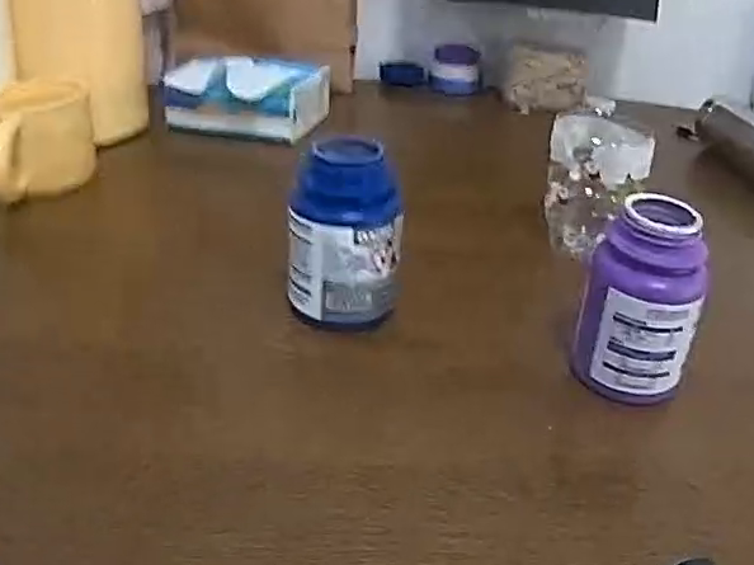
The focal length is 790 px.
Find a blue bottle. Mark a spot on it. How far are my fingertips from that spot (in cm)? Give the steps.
Where the fingertips would meet: pixel (319, 545), depth ≈ 13.1 cm
Blue bottle: pixel (344, 249), depth ≈ 40.8 cm
Forward = object depth - fingertip depth = 40.8 - 13.1 = 27.7 cm
Right of the fingertips ≈ 1.3 cm
Down from the fingertips ≈ -8.2 cm
Straight-line distance = sqrt(forward^2 + right^2 + down^2) = sqrt(27.7^2 + 1.3^2 + (-8.2)^2) = 28.9 cm
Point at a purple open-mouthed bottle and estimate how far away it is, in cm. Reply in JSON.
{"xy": [642, 318], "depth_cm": 35.8}
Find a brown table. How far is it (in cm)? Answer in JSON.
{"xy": [325, 544], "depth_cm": 31.0}
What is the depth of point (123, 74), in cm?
67.1
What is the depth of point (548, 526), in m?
0.318
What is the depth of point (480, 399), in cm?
39.1
